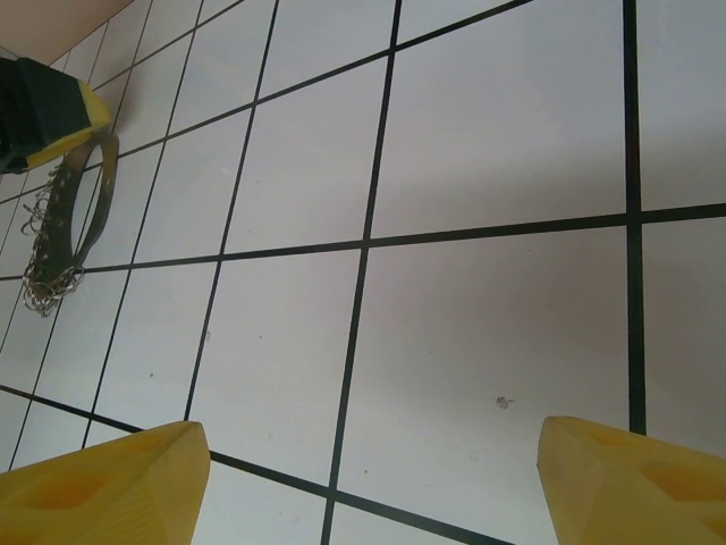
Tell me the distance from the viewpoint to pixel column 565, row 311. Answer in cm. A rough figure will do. 14 cm.
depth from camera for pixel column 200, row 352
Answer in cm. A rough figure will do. 24 cm.
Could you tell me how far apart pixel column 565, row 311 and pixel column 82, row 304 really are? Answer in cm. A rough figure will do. 34 cm.
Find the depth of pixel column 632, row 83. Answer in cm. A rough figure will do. 15 cm.
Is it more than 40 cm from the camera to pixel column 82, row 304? No.
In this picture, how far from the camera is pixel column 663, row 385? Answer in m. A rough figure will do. 0.12 m.
